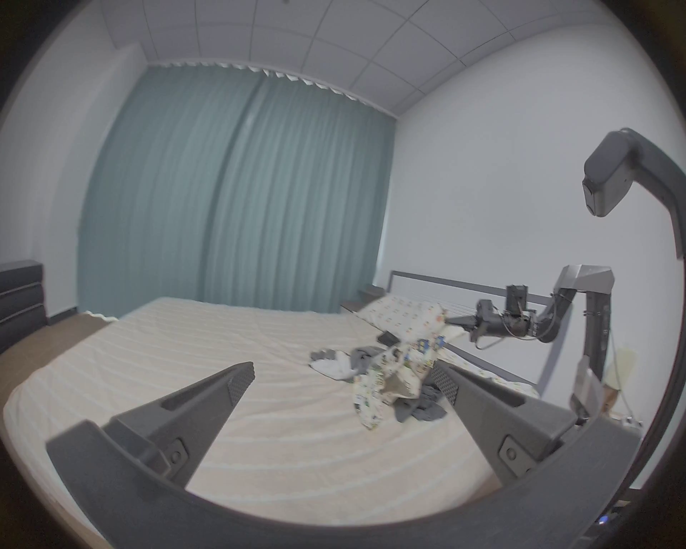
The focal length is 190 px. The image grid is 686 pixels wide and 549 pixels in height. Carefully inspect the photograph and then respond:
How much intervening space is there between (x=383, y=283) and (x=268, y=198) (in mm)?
1422

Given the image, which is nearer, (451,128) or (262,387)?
(262,387)

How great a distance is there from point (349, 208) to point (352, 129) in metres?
0.972

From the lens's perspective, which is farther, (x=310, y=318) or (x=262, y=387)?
(x=310, y=318)

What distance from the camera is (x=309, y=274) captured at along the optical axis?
1774 mm

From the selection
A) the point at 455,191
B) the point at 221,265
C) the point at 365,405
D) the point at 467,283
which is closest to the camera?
the point at 365,405

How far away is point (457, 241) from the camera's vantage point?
1.180 metres

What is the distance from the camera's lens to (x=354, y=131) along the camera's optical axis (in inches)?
70.88

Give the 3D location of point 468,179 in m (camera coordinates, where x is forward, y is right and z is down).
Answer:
(1.109, 0.937, -0.694)

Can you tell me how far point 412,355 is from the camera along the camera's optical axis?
48.7cm

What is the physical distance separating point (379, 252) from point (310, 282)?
2.842 ft

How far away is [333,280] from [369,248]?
54.0cm

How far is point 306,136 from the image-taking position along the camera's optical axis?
1605 millimetres

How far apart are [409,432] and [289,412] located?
35.7cm

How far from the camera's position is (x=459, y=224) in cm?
117.6

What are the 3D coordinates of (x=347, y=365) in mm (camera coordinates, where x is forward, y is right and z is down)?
(667, 24, 351)

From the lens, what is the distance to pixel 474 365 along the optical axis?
2.810 ft

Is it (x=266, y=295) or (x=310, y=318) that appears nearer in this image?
(x=310, y=318)

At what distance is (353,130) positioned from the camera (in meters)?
1.797

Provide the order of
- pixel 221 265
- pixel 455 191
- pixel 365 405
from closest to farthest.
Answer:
pixel 365 405 → pixel 455 191 → pixel 221 265

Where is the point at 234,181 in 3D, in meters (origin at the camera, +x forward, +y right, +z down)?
(1.403, -0.955, -0.826)

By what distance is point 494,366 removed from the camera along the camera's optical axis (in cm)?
77.9

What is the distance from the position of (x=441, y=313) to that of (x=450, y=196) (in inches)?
35.80
